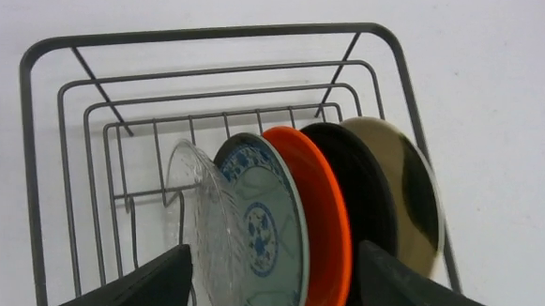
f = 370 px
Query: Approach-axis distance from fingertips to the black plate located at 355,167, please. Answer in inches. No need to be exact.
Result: 3 in
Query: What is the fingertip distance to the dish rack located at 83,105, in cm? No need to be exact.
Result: 27 cm
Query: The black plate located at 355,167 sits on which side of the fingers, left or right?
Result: Right
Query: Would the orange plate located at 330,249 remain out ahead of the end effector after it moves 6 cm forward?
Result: No
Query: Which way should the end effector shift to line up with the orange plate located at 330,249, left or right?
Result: Right
